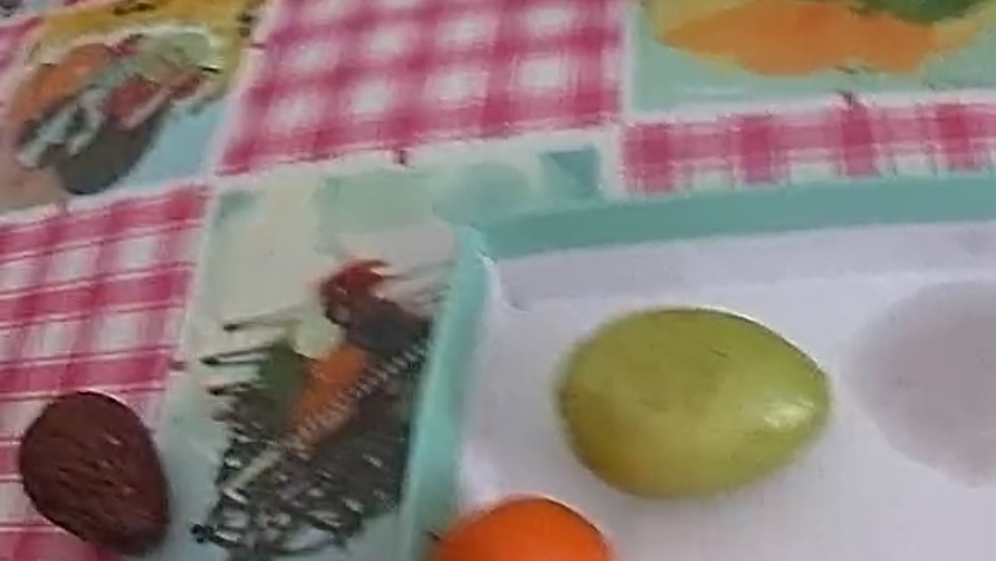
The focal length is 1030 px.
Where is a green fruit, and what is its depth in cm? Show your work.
Position in the image: (683, 406)
Edge pixels: (558, 402), (830, 402)
Apparent span = 830 − 558 = 272 px
True span ≈ 5.1 cm
Distance = focal length × true span ÷ apparent span = 1030 × 5.1 ÷ 272 = 19.3 cm
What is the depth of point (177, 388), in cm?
24.8
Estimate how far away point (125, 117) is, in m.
0.301
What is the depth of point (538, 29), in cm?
28.9
